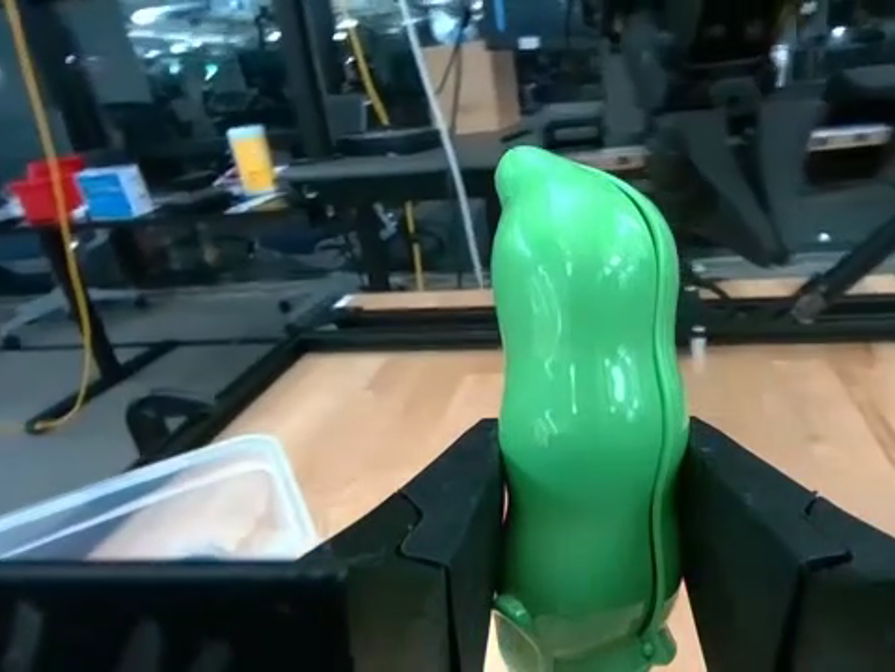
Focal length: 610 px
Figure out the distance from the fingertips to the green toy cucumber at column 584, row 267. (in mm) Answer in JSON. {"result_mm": 41}
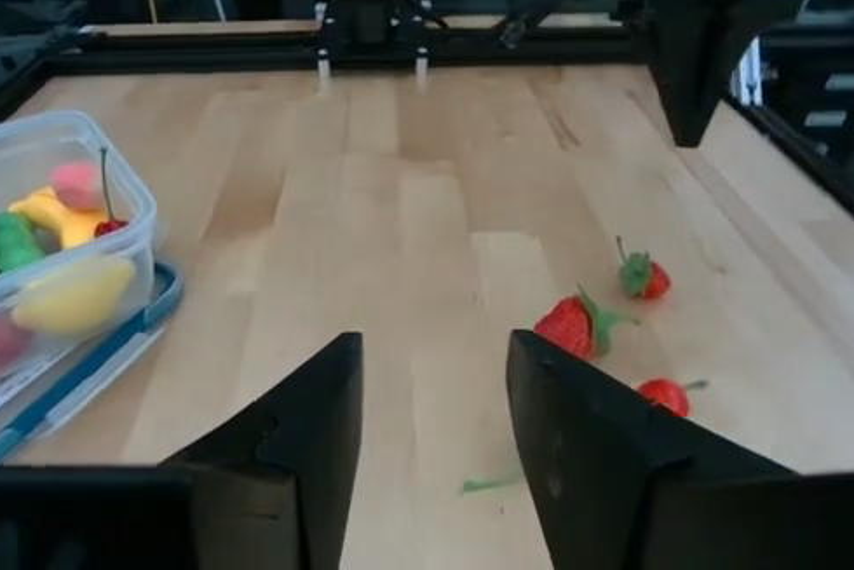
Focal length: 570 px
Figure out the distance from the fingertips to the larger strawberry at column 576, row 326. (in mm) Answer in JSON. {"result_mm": 207}
